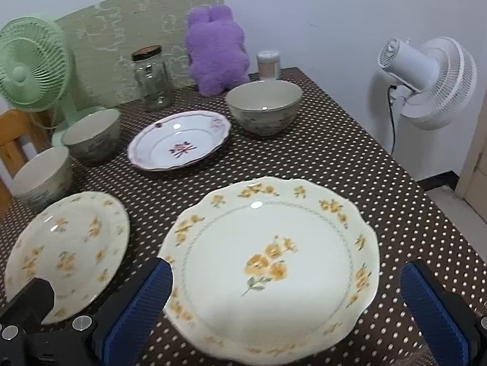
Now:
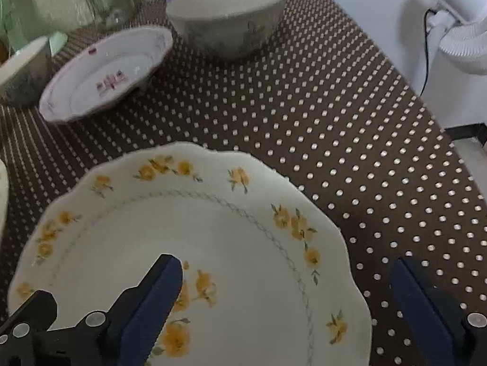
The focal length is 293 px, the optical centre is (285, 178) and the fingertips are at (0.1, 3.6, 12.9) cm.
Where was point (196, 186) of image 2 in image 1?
[276, 198]
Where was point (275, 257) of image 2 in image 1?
[323, 224]
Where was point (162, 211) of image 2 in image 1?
[256, 213]
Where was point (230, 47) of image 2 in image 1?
[271, 128]
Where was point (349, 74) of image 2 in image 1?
[344, 144]
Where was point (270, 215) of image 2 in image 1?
[318, 205]
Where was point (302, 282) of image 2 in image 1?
[339, 231]
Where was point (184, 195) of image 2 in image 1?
[269, 204]
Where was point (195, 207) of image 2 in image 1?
[276, 209]
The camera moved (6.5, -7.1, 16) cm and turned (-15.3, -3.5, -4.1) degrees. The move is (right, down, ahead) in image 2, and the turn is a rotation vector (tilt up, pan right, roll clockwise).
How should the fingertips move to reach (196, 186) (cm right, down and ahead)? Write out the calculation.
Match in image 1: (276, 198)
Lens distortion: small
Without the rotation = (276, 198) rotated by (15.3, 3.5, 4.1) degrees = (295, 119)
Parallax in x = 295 - 196 = 99 px
Pixels from centre = 295 - 285 = 10 px
Depth = (focal length * move right - pixels from centre * move ahead) / parallax = (293 * 6.5 - 10 * 16) / 99 = (1904.5 - 160) / 99 = 1744.5 / 99 = 17.6 cm
Right of the camera ~ -5.5 cm
Down from the camera ~ 0.5 cm
From the fingertips = (right, down, depth) - fingertips = (-5.5, 0.5, 17.6) - (0.1, 3.6, 12.9) = (-5.6, -3.1, 4.7) cm
Between the fingers? no
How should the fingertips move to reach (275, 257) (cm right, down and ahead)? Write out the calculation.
Match in image 1: (323, 224)
Lens distortion: small
Without the rotation = (323, 224) rotated by (15.3, 3.5, 4.1) degrees = (341, 149)
Parallax in y = 149 - 257 = -108 px
Pixels from centre = 149 - 178 = -29 px
Depth = (focal length * move down - pixels from centre * move ahead) / parallax = (293 * (-7.1) - (-29) * 16) / (-108) = (-2080.3 - (-464)) / (-108) = -1616.3 / (-108) = 15.0 cm
Right of the camera ~ -0.5 cm
Down from the camera ~ 4.2 cm
From the fingertips = (right, down, depth) - fingertips = (-0.5, 4.2, 15.0) - (0.1, 3.6, 12.9) = (-0.6, 0.6, 2.1) cm
Between the fingers? no
